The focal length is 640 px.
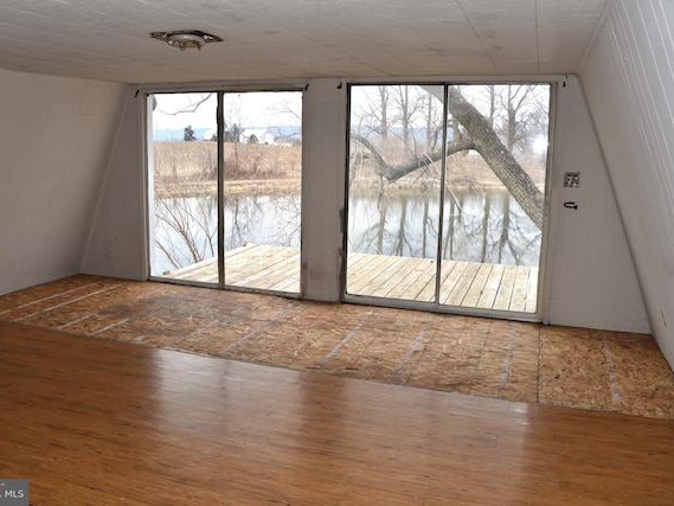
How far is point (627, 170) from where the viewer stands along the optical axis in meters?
4.38

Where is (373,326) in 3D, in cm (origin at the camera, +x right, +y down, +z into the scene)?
(33, 67, 584)

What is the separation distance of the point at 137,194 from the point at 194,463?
4589mm

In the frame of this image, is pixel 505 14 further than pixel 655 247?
No

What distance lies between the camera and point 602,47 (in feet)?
11.9

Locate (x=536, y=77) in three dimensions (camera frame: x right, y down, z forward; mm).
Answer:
(1770, -1560, 5762)

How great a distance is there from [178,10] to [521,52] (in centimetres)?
243

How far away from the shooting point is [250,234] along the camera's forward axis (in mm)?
7004

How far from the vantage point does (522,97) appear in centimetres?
593

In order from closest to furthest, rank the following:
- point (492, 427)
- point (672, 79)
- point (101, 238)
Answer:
point (672, 79) < point (492, 427) < point (101, 238)

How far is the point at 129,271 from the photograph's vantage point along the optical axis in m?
7.50

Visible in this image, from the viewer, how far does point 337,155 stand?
6.48m

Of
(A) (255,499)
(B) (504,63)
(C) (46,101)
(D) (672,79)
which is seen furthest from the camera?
(C) (46,101)

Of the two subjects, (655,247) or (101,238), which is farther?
(101,238)

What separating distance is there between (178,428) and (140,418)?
0.28 metres

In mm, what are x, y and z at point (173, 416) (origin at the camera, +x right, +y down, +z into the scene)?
(-994, 994, 3899)

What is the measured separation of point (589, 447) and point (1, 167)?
5.46m

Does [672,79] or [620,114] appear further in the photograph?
[620,114]

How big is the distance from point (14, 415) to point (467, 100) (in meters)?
4.54

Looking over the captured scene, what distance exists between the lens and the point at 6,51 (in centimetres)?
448

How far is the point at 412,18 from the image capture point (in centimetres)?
334

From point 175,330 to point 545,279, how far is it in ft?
11.2

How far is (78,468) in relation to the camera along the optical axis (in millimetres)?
3245
